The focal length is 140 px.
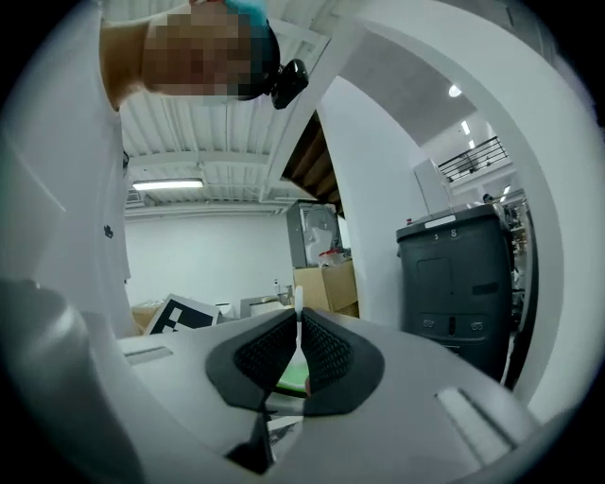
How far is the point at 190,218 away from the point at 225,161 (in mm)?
2308

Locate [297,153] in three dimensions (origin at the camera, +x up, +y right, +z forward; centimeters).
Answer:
(139.2, -7.8, 206.4)

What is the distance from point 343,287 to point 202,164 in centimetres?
236.9

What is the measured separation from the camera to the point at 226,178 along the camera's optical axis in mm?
2534

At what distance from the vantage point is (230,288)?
322.3 cm

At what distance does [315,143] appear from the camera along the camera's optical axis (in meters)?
1.719

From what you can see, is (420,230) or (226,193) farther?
(226,193)

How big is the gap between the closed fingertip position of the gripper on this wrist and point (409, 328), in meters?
0.850

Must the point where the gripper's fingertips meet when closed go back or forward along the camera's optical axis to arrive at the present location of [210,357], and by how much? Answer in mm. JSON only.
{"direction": "back", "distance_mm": 60}

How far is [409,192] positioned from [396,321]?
1179 mm

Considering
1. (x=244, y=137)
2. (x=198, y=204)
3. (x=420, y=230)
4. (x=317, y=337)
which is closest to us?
(x=317, y=337)

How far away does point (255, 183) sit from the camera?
2895mm

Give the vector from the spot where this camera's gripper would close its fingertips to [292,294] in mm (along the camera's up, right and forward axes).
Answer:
(-411, -78, 1121)

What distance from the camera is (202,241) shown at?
126.71 inches

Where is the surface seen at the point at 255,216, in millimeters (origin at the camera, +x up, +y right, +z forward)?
(680, -1266, 3791)

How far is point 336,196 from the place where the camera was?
98.79 inches

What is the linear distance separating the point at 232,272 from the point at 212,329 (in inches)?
146.80

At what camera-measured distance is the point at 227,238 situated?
3439 millimetres

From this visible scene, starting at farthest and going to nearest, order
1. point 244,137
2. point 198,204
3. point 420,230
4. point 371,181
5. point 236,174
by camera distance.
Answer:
point 198,204 → point 236,174 → point 244,137 → point 371,181 → point 420,230

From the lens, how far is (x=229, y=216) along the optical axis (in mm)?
3562

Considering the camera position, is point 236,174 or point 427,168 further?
point 236,174

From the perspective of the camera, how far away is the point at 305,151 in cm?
190.0

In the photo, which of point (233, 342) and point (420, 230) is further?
point (420, 230)

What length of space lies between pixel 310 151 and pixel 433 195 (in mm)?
1677

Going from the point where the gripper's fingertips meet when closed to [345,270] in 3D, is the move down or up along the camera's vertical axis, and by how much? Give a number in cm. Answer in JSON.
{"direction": "down", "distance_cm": 12.7}

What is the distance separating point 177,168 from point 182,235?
5.948ft

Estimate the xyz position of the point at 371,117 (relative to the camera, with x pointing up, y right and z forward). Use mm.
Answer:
(1426, 799, 1253)
